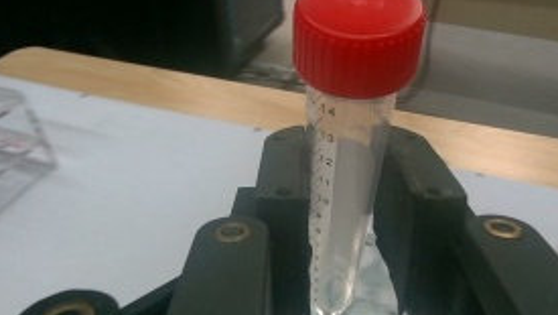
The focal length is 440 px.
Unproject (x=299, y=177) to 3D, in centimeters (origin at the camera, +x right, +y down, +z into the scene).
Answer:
(0.4, 0.4, 8.0)

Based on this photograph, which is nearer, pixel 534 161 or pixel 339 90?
pixel 339 90

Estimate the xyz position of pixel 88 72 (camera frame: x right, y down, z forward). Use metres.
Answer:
(-0.232, -0.104, 0.560)

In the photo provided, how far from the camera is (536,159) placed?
0.392 metres

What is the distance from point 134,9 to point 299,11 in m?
1.455

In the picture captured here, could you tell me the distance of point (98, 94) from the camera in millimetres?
519

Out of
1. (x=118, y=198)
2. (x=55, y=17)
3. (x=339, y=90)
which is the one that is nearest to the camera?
(x=339, y=90)

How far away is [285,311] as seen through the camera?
0.083m

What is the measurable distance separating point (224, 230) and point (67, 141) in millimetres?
392

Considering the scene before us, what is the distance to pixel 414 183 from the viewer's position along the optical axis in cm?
7.5

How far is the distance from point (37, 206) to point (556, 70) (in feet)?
6.666

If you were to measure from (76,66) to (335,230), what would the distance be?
0.564 meters

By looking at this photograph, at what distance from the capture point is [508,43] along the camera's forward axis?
1.999 meters

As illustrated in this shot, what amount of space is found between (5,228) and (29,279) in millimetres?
59

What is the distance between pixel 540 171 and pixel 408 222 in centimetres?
37.0

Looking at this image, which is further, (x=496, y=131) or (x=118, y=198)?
(x=496, y=131)

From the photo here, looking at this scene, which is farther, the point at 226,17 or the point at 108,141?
the point at 226,17

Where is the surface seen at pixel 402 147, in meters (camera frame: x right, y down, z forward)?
(0.025, -0.002, 0.086)

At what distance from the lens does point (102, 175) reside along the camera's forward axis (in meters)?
0.379

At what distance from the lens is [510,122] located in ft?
4.984

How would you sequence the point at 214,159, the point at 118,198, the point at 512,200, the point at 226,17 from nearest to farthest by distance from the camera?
the point at 512,200 < the point at 118,198 < the point at 214,159 < the point at 226,17

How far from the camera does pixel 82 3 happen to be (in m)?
1.265

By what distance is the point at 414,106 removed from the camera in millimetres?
1618
